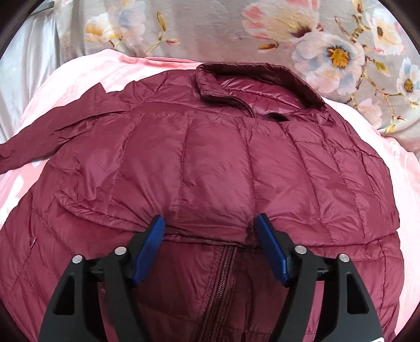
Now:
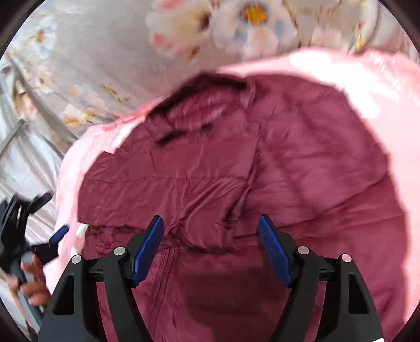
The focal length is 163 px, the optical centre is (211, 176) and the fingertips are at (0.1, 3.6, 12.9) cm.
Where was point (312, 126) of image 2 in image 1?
[368, 172]
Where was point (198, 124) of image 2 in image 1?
[262, 109]
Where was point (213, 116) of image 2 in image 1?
[281, 111]
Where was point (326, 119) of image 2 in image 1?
[376, 173]
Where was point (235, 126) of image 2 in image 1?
[312, 135]
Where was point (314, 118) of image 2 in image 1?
[368, 167]
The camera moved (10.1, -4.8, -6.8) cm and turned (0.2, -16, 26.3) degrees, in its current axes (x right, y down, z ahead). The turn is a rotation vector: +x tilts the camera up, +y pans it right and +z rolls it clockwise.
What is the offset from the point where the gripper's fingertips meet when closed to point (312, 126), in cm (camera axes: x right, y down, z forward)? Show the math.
Same point in image 1: (368, 172)
Lens distortion: too large to triangulate
Depth by eye ≈ 14.7 cm
Right of the camera ≈ 11.1 cm
Down from the camera ≈ -5.4 cm
From the fingertips = (right, down, depth) − fingertips = (11.1, -5.4, 14.7) − (0.1, 3.6, 12.9) = (11.0, -9.0, 1.8) cm
Between the fingers? no
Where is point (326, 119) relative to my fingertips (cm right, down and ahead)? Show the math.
Same point in image 1: (376, 173)
Lens distortion: too large to triangulate
Depth by eye ≈ 14.3 cm
Right of the camera ≈ 13.1 cm
Down from the camera ≈ -6.5 cm
From the fingertips = (right, down, depth) − fingertips = (13.1, -6.5, 14.3) − (0.1, 3.6, 12.9) = (13.0, -10.1, 1.4) cm
Between the fingers? no
